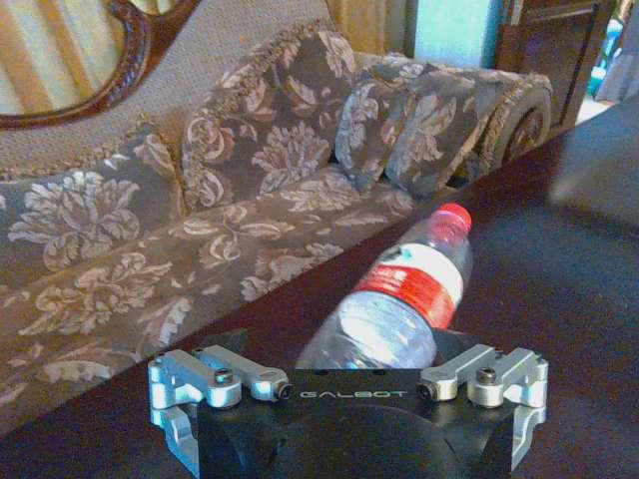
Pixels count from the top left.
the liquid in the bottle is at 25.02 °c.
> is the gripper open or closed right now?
it's open
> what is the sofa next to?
the sofa is next to a dark, shiny table.
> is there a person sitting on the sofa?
no, nobody's there
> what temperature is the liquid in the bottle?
the liquid in the bottle is at 25.02 °c.
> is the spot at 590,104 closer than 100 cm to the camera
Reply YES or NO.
NO
